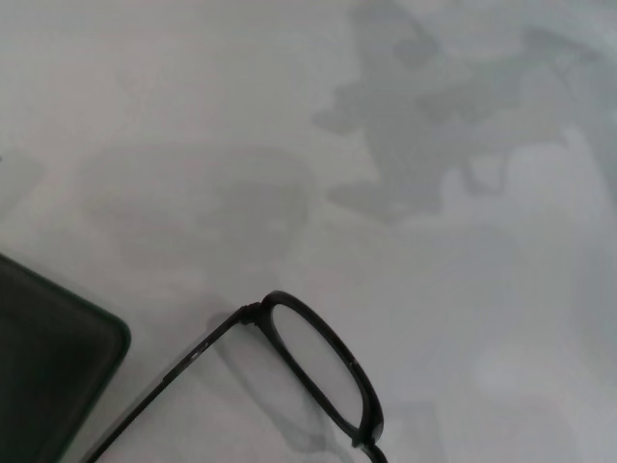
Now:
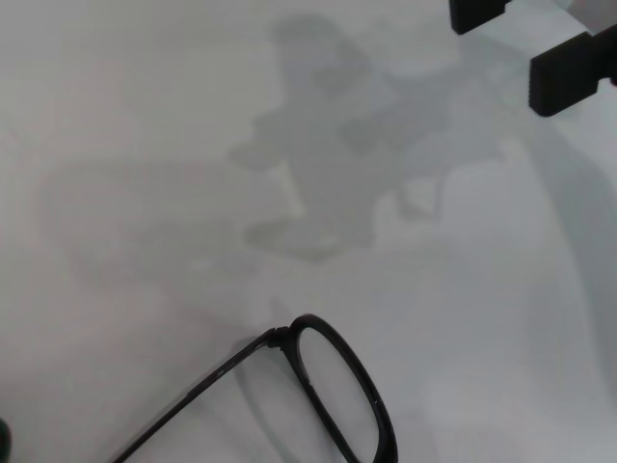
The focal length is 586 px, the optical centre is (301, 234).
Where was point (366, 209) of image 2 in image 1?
[434, 180]
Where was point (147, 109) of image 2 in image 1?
[241, 74]
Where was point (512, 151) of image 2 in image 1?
[574, 137]
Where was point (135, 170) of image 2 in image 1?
[230, 127]
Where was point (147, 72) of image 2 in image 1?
[241, 41]
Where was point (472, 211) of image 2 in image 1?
[534, 190]
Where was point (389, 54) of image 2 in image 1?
[460, 37]
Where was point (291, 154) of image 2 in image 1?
[367, 124]
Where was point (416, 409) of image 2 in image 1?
[475, 362]
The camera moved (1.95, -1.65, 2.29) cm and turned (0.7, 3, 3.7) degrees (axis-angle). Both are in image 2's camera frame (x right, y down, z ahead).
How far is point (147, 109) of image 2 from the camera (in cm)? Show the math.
In image 1: (241, 74)
Lens distortion: small
Corrected for the turn = (241, 74) rotated by (-0.7, -3, -3.7) degrees = (200, 86)
Shift in x = 200 - 147 = 53 px
Pixels from centre = 200 - 301 = -101 px
Depth = (focal length * move right - pixels from centre * move ahead) / shift = (586 * 1.95 - (-101) * 2.29) / 53 = (1142.7 - (-231.29)) / 53 = 1373.99 / 53 = 25.9 cm
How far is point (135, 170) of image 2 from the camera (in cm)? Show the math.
In image 1: (230, 127)
Lens distortion: small
Corrected for the turn = (230, 127) rotated by (-0.7, -3, -3.7) degrees = (192, 139)
Shift in x = 192 - 135 = 57 px
Pixels from centre = 192 - 301 = -109 px
Depth = (focal length * move right - pixels from centre * move ahead) / shift = (586 * 1.95 - (-109) * 2.29) / 57 = (1142.7 - (-249.61)) / 57 = 1392.31 / 57 = 24.4 cm
